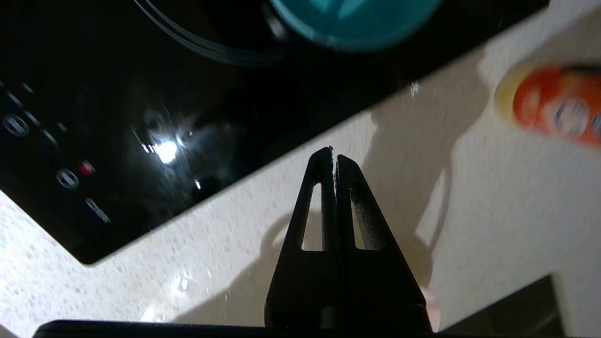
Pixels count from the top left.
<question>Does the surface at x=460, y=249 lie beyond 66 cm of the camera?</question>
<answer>no</answer>
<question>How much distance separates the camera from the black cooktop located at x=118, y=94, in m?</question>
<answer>0.216 m</answer>
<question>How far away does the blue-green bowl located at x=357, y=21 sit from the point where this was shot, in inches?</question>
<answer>8.0 in</answer>
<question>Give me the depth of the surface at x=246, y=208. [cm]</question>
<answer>26.5 cm</answer>
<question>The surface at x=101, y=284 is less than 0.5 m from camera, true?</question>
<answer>yes</answer>
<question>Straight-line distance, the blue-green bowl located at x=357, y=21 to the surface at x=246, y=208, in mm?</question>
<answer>169 mm</answer>
